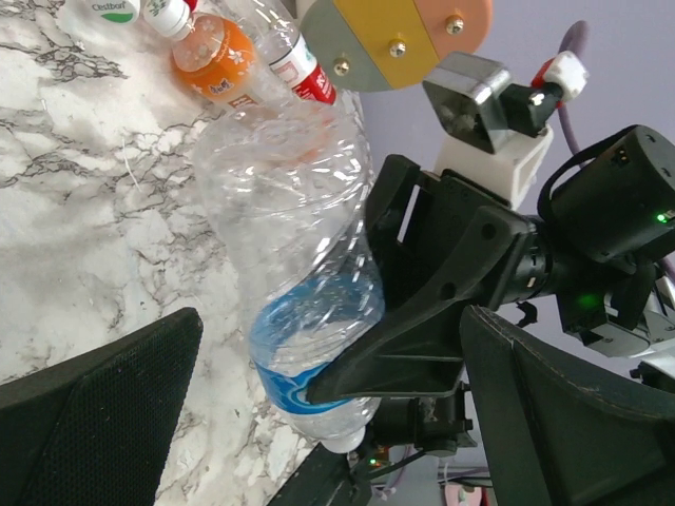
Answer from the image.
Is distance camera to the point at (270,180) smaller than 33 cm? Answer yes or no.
Yes
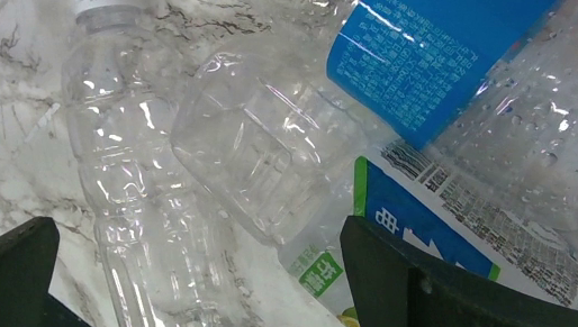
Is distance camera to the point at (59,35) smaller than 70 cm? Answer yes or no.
Yes
